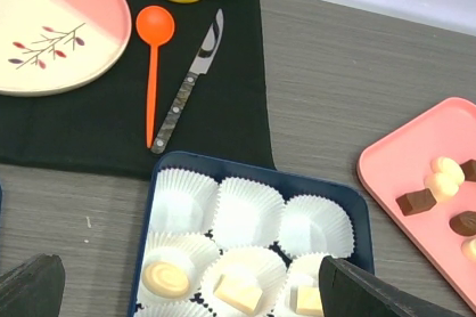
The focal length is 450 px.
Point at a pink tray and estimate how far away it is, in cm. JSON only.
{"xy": [456, 130], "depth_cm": 52.3}
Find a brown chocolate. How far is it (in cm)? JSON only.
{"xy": [420, 201], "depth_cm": 44.2}
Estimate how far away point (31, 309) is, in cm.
12.1
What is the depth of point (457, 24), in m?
0.650
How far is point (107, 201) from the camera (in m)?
0.387
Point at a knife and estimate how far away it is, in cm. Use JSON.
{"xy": [207, 50], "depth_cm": 48.7}
